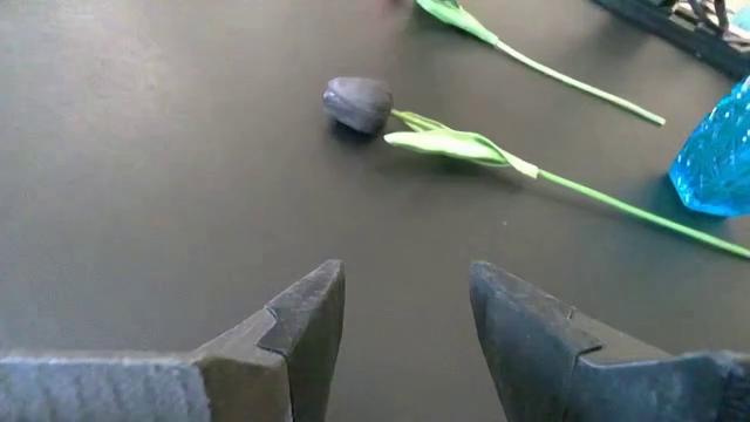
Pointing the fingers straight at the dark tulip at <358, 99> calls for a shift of 0.023m left and 0.042m up.
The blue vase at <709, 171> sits 0.286m from the gripper's fingertips.
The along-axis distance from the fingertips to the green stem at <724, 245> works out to 0.152m.
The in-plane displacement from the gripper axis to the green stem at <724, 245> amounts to 0.240m right and 0.059m down.
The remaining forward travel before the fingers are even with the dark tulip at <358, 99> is 0.145m.
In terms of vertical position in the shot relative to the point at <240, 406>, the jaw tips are further up.
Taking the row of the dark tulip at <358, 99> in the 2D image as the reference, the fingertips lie below it.
